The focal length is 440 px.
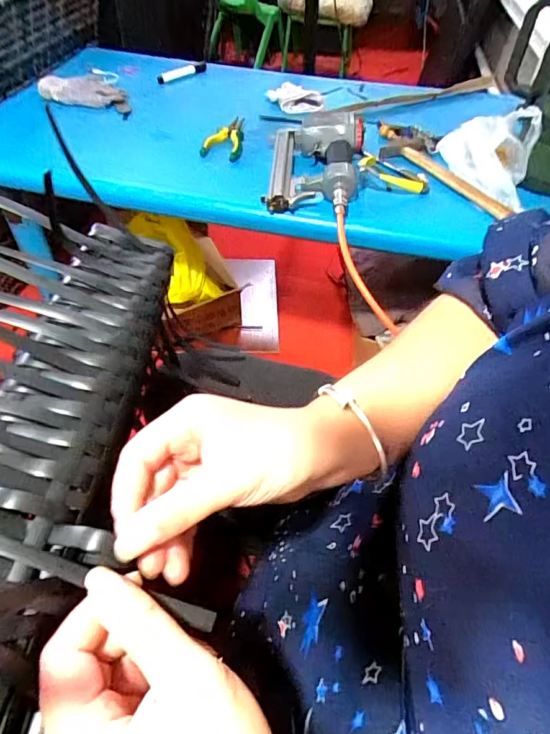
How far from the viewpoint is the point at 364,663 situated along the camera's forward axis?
0.248m

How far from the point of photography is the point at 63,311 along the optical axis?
0.279m

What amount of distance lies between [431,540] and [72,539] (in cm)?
16.2

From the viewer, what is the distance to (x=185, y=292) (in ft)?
3.414

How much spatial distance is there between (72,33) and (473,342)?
1.270 meters

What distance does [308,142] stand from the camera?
78.9 centimetres

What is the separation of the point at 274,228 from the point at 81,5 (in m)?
0.907

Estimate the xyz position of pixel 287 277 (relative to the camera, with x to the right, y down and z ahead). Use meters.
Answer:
(0.037, -0.271, 1.328)

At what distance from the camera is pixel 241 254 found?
1.384 meters

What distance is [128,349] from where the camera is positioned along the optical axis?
0.282 m

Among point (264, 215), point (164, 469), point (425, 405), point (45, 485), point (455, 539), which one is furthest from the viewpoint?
point (264, 215)

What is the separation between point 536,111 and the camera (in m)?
0.673

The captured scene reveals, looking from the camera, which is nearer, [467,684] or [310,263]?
[467,684]

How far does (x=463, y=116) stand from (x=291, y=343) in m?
0.666

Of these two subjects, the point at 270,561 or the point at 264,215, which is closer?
the point at 270,561

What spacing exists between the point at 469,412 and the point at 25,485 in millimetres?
219

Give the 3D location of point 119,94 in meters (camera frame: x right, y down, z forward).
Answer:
(-0.332, -0.582, 0.933)

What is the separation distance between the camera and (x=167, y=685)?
17.2cm

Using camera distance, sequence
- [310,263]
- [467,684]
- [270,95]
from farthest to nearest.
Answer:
[310,263], [270,95], [467,684]

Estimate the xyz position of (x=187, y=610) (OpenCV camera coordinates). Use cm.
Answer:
(-4.1, 11.6, 20.7)

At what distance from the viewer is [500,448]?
0.191 metres

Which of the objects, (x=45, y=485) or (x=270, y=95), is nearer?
(x=45, y=485)

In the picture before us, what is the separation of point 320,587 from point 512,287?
23.9cm
